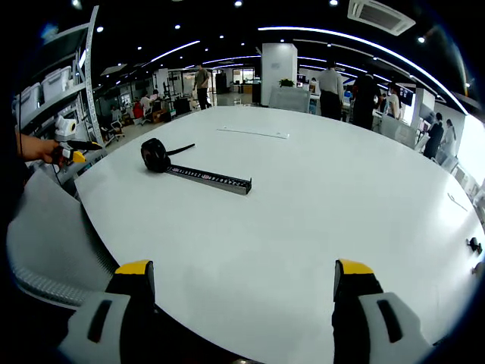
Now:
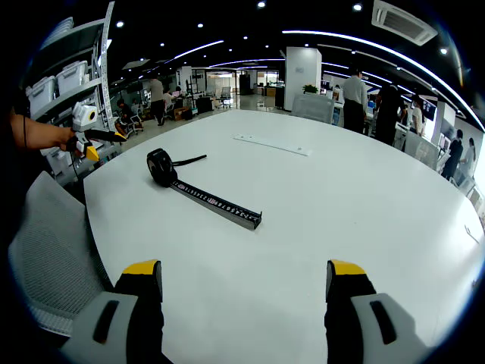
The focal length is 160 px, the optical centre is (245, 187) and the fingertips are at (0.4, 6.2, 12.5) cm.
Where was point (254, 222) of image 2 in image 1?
[246, 188]
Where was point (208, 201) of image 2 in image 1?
[202, 177]
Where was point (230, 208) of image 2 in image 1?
[223, 180]
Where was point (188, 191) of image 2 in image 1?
[182, 172]
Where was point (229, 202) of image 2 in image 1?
[221, 175]
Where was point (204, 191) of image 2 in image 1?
[197, 170]
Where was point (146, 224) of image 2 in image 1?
[146, 204]
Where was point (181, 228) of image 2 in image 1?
[180, 202]
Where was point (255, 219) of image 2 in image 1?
[246, 185]
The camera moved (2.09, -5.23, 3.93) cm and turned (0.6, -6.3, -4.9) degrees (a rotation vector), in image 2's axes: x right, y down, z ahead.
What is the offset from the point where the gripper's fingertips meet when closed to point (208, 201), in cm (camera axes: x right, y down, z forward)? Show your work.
Match in image 1: (202, 177)
Lens distortion: small
Without the rotation = (202, 177) rotated by (-0.6, 6.3, 4.9) degrees = (221, 176)
Shift in y = 176 - 201 = -25 px
Pixels from centre = 176 - 187 = -11 px
Depth = (focal length * move down - pixels from centre * move ahead) / shift = (160 * (-5.23) - (-11) * 3.93) / (-25) = (-836.8 - (-43.23)) / (-25) = -793.57 / (-25) = 31.7 cm
Right of the camera = (x - centre x) * depth / focal length = (208 - 245) * 31.7 / 160 = -7.3 cm
Down from the camera = (y - centre y) * depth / focal length = (201 - 187) * 31.7 / 160 = 2.8 cm
From the fingertips = (right, down, depth) - fingertips = (-7.3, 2.8, 31.7) - (0.4, 6.2, 12.5) = (-7.7, -3.4, 19.2) cm
Would closing now pinch that exact spot? no
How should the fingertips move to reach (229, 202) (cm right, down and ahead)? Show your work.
Match in image 1: (221, 175)
Lens distortion: small
Without the rotation = (221, 175) rotated by (-0.6, 6.3, 4.9) degrees = (240, 176)
Shift in y = 176 - 202 = -26 px
Pixels from centre = 176 - 187 = -11 px
Depth = (focal length * move down - pixels from centre * move ahead) / shift = (160 * (-5.23) - (-11) * 3.93) / (-26) = (-836.8 - (-43.23)) / (-26) = -793.57 / (-26) = 30.5 cm
Right of the camera = (x - centre x) * depth / focal length = (229 - 245) * 30.5 / 160 = -3.0 cm
Down from the camera = (y - centre y) * depth / focal length = (202 - 187) * 30.5 / 160 = 2.9 cm
From the fingertips = (right, down, depth) - fingertips = (-3.0, 2.9, 30.5) - (0.4, 6.2, 12.5) = (-3.4, -3.3, 18.0) cm
Would closing now pinch that exact spot? no
